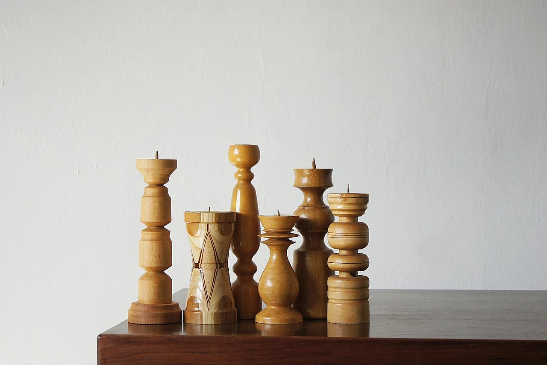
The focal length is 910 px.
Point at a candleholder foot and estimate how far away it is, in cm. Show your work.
Position in the image: (154, 313)
Opposite edges: (128, 314), (181, 313)
Apparent size = √((181 − 128)² + (314 − 313)²) = 53 px
Actual size ≈ 8.0 cm
Distance from the camera = focal length × actual size / apparent size = 910 × 8.0 / 53 = 137.4 cm
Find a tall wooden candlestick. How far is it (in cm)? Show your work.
Position in the image: (155, 248)
Opposite edges: (154, 324), (157, 152)
Apparent size = √((157 − 154)² + (324 − 152)²) = 172 px
Actual size ≈ 25.8 cm
Distance from the camera = focal length × actual size / apparent size = 910 × 25.8 / 172 = 136.5 cm
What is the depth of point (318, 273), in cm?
140.0
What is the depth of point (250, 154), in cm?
141.1
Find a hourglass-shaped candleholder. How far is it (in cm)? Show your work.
Position in the image: (277, 273)
Opposite edges: (277, 212), (279, 323)
Apparent size = √((279 − 277)² + (323 − 212)²) = 111 px
Actual size ≈ 16.6 cm
Distance from the camera = focal length × actual size / apparent size = 910 × 16.6 / 111 = 136.1 cm
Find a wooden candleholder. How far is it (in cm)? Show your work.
Position in the image: (244, 230)
Opposite edges: (242, 144), (248, 319)
Apparent size = √((248 − 242)² + (319 − 144)²) = 175 px
Actual size ≈ 27.0 cm
Distance from the camera = focal length × actual size / apparent size = 910 × 27.0 / 175 = 140.4 cm
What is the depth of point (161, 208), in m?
1.377
